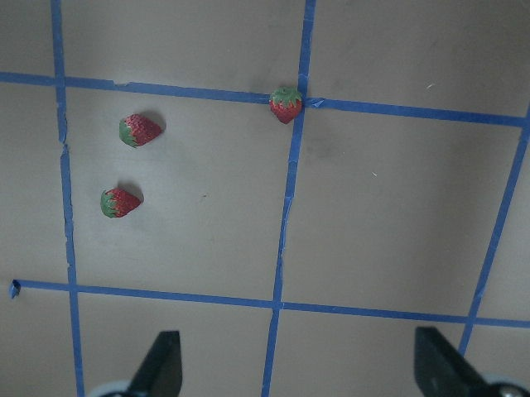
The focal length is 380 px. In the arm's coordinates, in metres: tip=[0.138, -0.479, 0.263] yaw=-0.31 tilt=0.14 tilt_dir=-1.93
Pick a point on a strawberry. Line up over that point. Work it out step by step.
Strawberry: pixel (286, 99)
Where the gripper would land: (280, 194)
Error right in the image ≈ 0.006 m
Error up in the image ≈ 0.100 m
Image right, in the arm's axes = (cos(yaw), sin(yaw)) = (cos(-0.31), sin(-0.31)) = (0.952, -0.305)
Image up, in the arm's axes = (-sin(yaw), cos(yaw)) = (0.305, 0.952)
Move = error right · image right + error up · image up = 0.006 · (0.952, -0.305) + 0.100 · (0.305, 0.952) = (0.036, 0.093) m
Target = tip + move = (0.138, -0.479) + (0.036, 0.093) = (0.174, -0.386) m
Length of the move = √(0.036² + 0.093²) = 0.100 m
Lined up before moving (within 0.02 m)? 0.100 ≥ 0.02, so no
